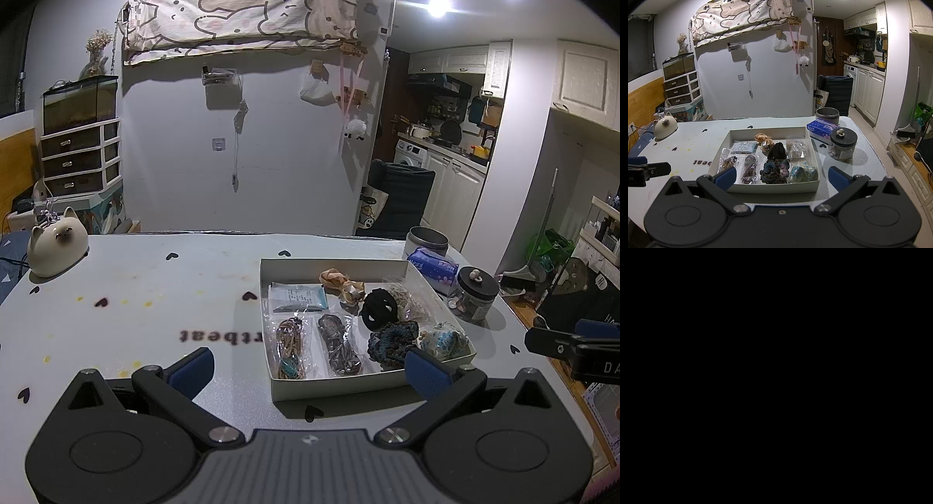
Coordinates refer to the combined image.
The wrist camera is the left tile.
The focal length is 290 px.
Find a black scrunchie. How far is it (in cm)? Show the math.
Location: (380, 307)
Endpoints: (361, 317), (395, 301)
Size in pixels = √((395 − 361)² + (317 − 301)²) = 38 px
Physical size ≈ 6.5 cm
Depth = focal length × physical size / size in pixels = 290 × 6.5 / 38 = 49.6 cm
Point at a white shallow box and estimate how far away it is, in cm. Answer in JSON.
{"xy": [333, 383], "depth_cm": 34.2}
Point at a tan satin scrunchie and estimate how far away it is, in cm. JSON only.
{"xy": [341, 285], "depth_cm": 54.5}
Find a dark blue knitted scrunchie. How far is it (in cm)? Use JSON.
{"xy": [392, 342], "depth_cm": 40.8}
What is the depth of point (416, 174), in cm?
135.5
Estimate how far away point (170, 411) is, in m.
0.07
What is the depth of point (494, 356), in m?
0.46
